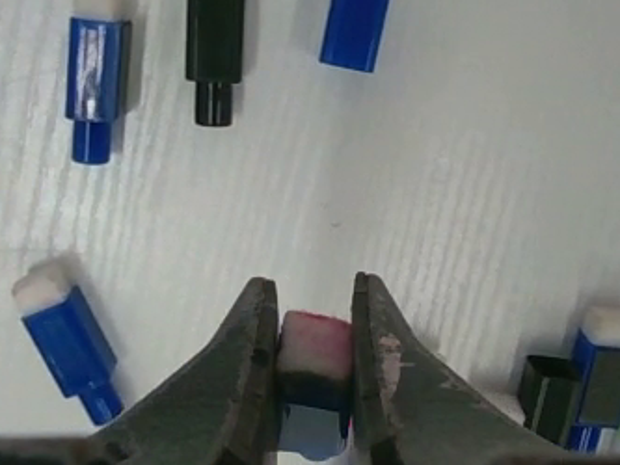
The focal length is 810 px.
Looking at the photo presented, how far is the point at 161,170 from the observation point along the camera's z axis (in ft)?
0.642

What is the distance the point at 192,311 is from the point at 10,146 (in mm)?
60

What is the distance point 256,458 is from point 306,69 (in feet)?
0.405

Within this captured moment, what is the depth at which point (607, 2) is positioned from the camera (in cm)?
18.7

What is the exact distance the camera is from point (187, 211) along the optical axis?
199mm

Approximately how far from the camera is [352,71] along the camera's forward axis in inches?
7.47

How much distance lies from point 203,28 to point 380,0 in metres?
0.039

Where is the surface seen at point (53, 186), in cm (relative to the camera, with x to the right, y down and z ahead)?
(-6.2, -1.1, 19.6)

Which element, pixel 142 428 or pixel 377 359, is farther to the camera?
pixel 377 359

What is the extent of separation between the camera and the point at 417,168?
0.197 meters

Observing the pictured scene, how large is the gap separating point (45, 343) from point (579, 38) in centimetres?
14.8

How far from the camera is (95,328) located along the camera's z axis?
20.5 cm

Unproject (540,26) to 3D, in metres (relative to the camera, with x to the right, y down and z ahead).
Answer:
(0.055, -0.049, 0.188)

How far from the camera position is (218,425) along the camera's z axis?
3.23 inches

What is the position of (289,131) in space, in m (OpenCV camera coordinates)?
(-0.005, -0.025, 0.194)

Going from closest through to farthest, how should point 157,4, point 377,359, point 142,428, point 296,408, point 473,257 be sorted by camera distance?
1. point 142,428
2. point 377,359
3. point 296,408
4. point 157,4
5. point 473,257

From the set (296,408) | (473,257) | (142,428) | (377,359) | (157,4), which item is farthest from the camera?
(473,257)

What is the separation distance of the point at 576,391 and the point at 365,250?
2.52 inches

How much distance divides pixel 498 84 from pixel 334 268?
0.061 meters

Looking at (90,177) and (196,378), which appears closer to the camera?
(196,378)

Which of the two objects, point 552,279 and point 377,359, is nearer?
point 377,359

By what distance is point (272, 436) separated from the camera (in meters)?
0.107

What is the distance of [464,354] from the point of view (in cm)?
21.2
